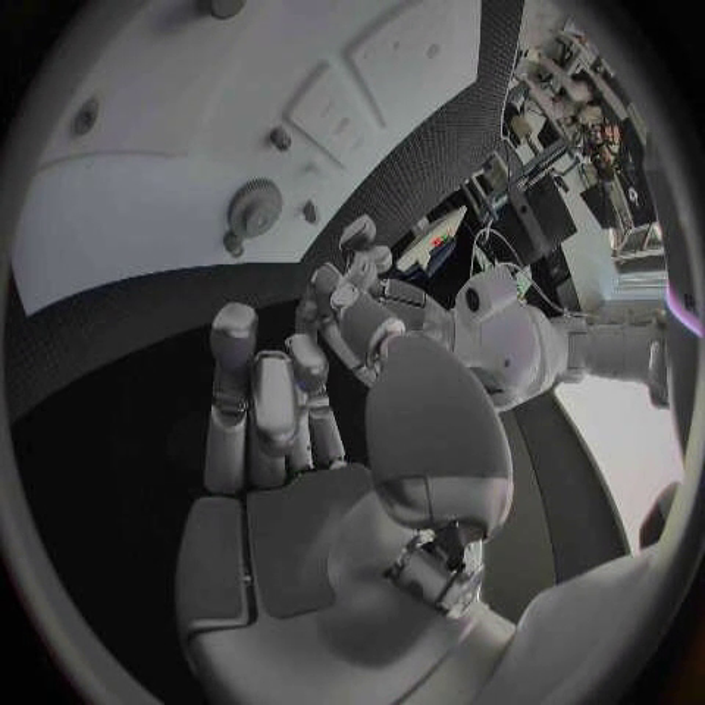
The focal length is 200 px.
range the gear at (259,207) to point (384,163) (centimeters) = 20
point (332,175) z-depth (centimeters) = 21
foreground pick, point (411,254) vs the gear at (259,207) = gear at (259,207)
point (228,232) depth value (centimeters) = 18
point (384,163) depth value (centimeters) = 24
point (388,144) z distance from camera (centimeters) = 21
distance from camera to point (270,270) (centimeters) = 31
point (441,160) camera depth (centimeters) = 31
